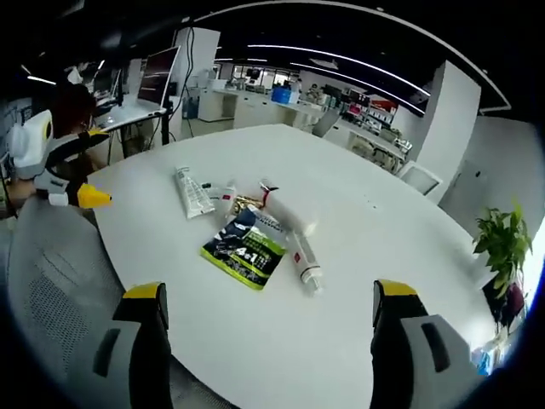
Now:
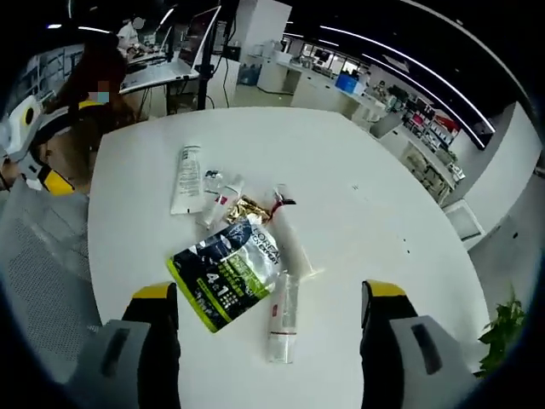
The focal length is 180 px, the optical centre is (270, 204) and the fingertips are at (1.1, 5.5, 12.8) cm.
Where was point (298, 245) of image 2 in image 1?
[292, 212]
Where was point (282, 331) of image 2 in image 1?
[309, 266]
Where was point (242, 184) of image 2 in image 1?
[234, 187]
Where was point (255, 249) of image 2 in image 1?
[263, 225]
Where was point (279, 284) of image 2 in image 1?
[291, 241]
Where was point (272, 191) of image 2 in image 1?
[259, 185]
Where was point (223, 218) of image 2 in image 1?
[231, 211]
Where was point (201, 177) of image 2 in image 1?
[201, 188]
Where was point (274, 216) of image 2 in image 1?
[267, 201]
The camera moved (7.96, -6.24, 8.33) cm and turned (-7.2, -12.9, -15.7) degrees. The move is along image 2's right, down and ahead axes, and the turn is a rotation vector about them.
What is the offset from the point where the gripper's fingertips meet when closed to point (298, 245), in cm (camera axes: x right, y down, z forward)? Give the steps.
Same point in image 1: (292, 212)
Lens distortion: small
With the camera's turn undone = (292, 212) rotated by (7.2, 12.9, 15.7) degrees = (335, 201)
Shift in y = 201 - 245 = -44 px
Pixels from centre = 201 - 204 = -3 px
Depth = (focal length · move down - pixels from centre · move ahead) / shift = (180 · (-6.24) - (-3) · 8.33) / (-44) = (-1123.2 - (-24.99)) / (-44) = -1098.21 / (-44) = 25.0 cm
Right of the camera ≈ 4.1 cm
Down from the camera ≈ 5.9 cm
Offset = (right, down, depth) - fingertips = (4.1, 5.9, 25.0) - (1.1, 5.5, 12.8) = (3.0, 0.4, 12.2) cm
Would the fingertips close on that exact spot? no
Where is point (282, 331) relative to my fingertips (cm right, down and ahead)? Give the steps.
Same point in image 1: (309, 266)
Lens distortion: too large to triangulate
Depth by eye ≈ 16.8 cm
Right of the camera ≈ 1.4 cm
Down from the camera ≈ 14.5 cm
Offset = (right, down, depth) - fingertips = (1.4, 14.5, 16.8) - (1.1, 5.5, 12.8) = (0.3, 9.0, 4.0) cm
Would the fingertips close on that exact spot? no
